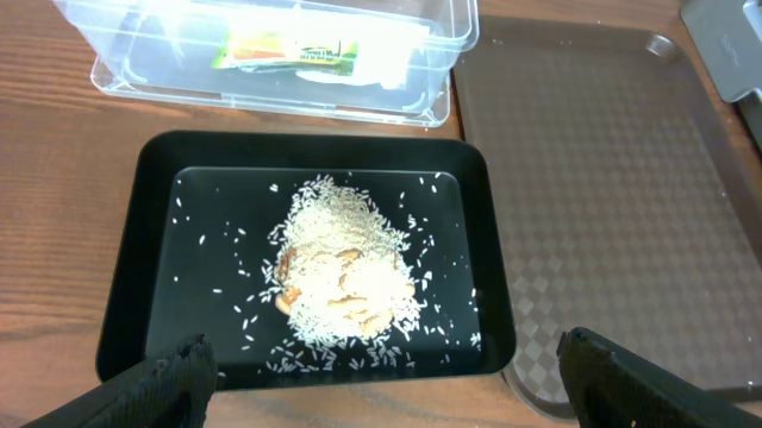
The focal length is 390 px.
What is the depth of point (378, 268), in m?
0.309
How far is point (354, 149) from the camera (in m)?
0.326
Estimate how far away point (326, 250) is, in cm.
30.8
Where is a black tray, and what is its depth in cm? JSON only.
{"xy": [216, 170], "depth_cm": 32.7}
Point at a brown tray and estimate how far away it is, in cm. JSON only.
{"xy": [628, 203], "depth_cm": 37.6}
